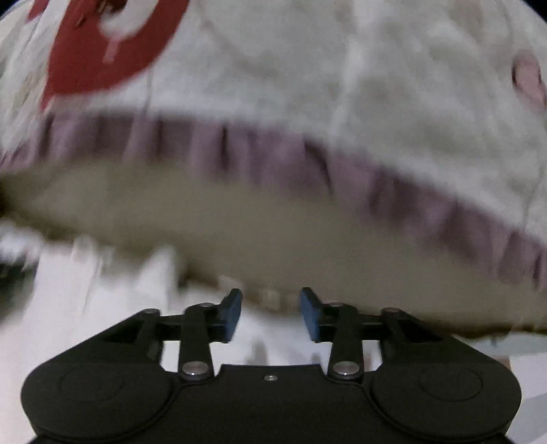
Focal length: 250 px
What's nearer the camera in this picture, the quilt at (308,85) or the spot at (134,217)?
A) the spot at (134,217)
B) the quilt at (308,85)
B
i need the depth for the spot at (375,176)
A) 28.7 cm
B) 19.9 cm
B
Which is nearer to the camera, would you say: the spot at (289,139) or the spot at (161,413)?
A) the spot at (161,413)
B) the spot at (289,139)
A
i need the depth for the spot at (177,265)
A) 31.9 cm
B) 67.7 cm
A
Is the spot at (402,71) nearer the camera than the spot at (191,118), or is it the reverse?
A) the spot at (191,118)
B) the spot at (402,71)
B
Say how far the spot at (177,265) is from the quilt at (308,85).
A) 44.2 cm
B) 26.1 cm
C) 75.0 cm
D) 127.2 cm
B
